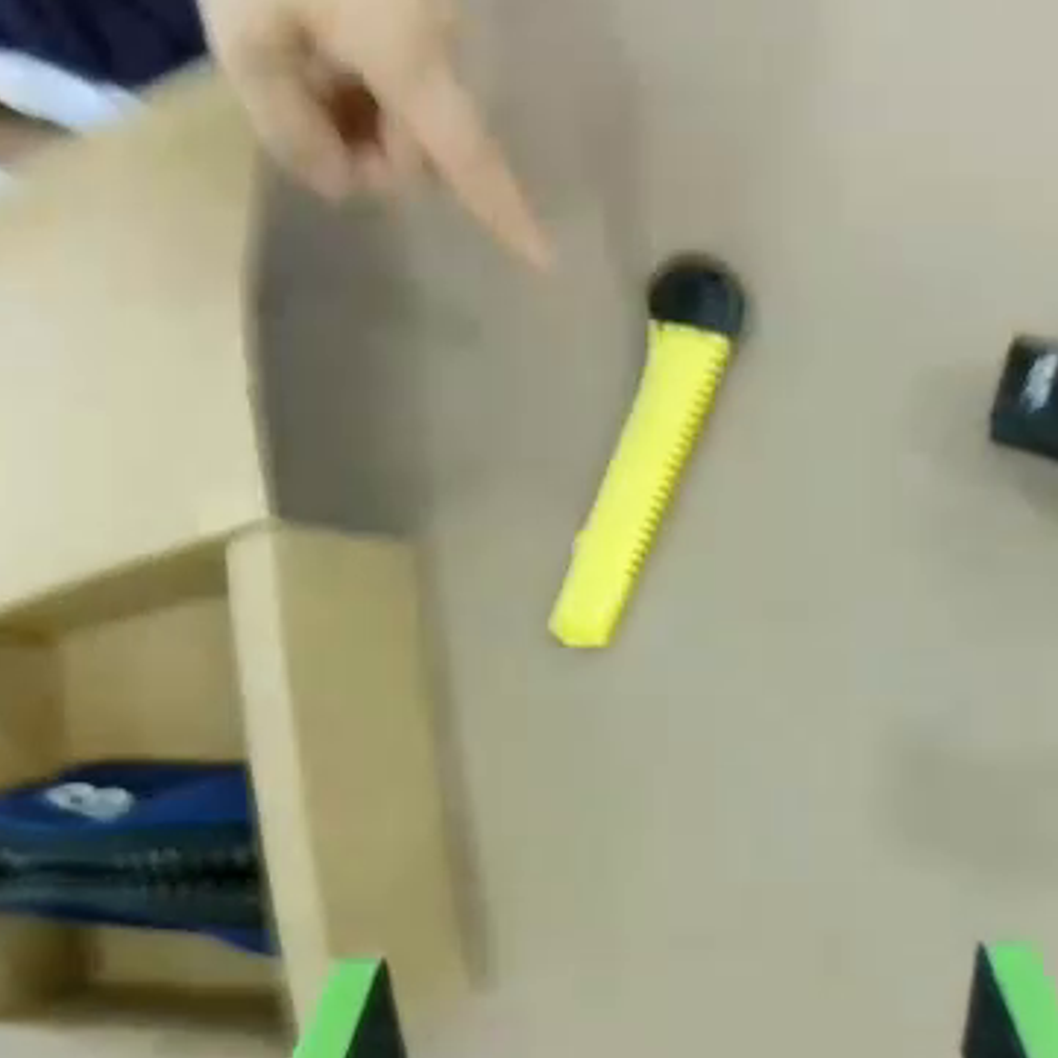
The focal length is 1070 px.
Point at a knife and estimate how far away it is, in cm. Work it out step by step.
Position in the image: (643, 487)
Edge pixels: (594, 649), (712, 259)
Size in pixels = sqrt((712 - 594)**2 + (649 - 259)**2) = 407 px
Physical size ~ 14.4 cm
Distance from the camera = focal length * physical size / size in pixels = 1070 * 14.4 / 407 = 37.9 cm
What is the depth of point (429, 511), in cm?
40.9
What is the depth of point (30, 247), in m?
0.382
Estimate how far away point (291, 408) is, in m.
0.436
